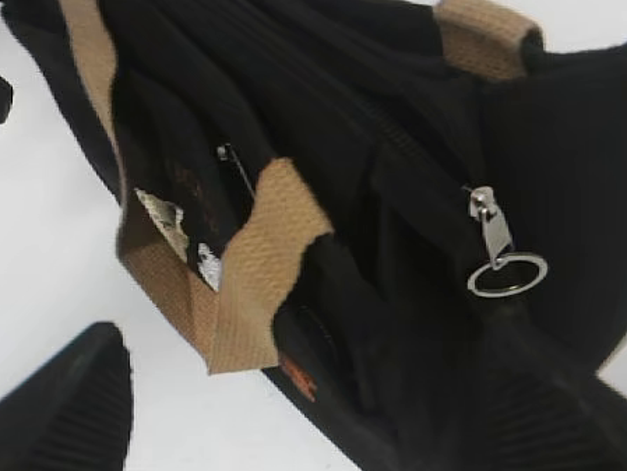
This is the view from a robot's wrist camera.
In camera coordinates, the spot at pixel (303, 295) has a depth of 21 centimetres.
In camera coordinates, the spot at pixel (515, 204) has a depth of 20 centimetres.
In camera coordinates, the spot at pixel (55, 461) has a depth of 9 centimetres.
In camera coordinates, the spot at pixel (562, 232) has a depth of 21 centimetres.
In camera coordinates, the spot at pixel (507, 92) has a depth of 18 centimetres.
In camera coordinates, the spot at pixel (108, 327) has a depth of 11 centimetres.
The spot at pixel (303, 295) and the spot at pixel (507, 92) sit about 9 centimetres from each other.
